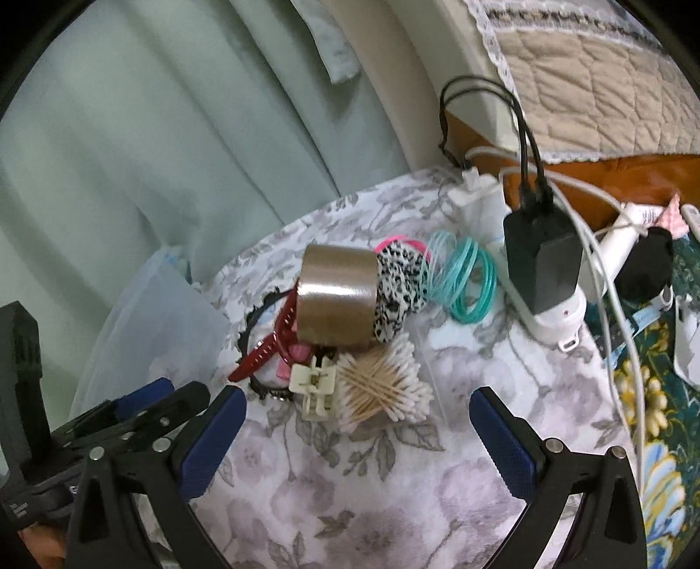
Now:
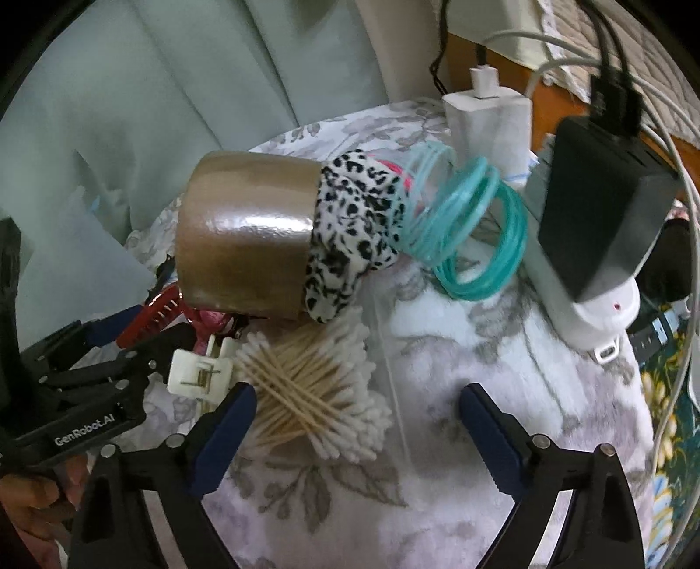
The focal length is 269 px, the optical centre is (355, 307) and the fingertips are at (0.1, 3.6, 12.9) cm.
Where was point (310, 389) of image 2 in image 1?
[384, 381]
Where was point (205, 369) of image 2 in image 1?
[315, 374]
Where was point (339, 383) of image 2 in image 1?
[400, 375]
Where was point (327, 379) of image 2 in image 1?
[393, 374]
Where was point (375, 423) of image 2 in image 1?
[423, 396]
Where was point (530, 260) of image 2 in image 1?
[508, 292]
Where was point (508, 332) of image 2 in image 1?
[498, 339]
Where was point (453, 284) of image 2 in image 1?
[462, 315]
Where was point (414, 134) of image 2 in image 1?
[433, 203]
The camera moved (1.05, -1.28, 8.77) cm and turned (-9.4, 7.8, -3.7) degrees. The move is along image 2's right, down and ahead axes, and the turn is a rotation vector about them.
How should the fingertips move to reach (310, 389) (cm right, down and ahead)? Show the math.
Same point in image 1: (384, 381)
Lens distortion: small
Corrected for the turn = (384, 381) rotated by (9.4, -7.8, 3.7) degrees = (344, 335)
Parallax in y = 335 - 389 = -54 px
Pixels from centre = 335 - 307 = 28 px
Depth = (focal length · move down - pixels from centre · move ahead) / parallax = (269 · (-1.28) - 28 · 8.77) / (-54) = (-344.32 - 245.56) / (-54) = -589.88 / (-54) = 10.9 cm
Right of the camera ≈ -1.9 cm
Down from the camera ≈ 3.5 cm
From the fingertips = (right, down, depth) - fingertips = (-1.9, 3.5, 10.9) - (0.1, 3.6, 12.9) = (-2.0, -0.1, -2.0) cm
Between the fingers? maybe
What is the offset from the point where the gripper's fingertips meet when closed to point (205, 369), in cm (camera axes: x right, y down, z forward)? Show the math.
Same point in image 1: (315, 374)
Lens distortion: too large to triangulate
Depth by eye ≈ 11.1 cm
Right of the camera ≈ -7.1 cm
Down from the camera ≈ 2.9 cm
From the fingertips = (right, down, depth) - fingertips = (-7.1, 2.9, 11.1) - (0.1, 3.6, 12.9) = (-7.2, -0.7, -1.8) cm
Between the fingers? no
